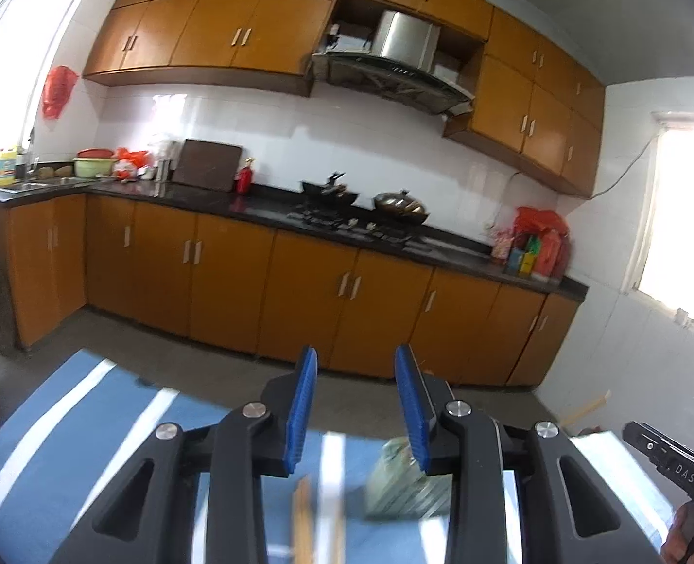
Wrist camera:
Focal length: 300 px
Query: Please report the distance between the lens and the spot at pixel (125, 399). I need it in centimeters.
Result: 32.8 centimeters.
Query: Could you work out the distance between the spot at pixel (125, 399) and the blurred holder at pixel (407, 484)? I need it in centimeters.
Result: 40.0 centimeters.
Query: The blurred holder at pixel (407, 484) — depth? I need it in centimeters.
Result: 24.5 centimeters.
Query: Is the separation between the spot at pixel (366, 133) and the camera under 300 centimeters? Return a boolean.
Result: True
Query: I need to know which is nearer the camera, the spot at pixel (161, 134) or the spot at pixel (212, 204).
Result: The spot at pixel (212, 204).
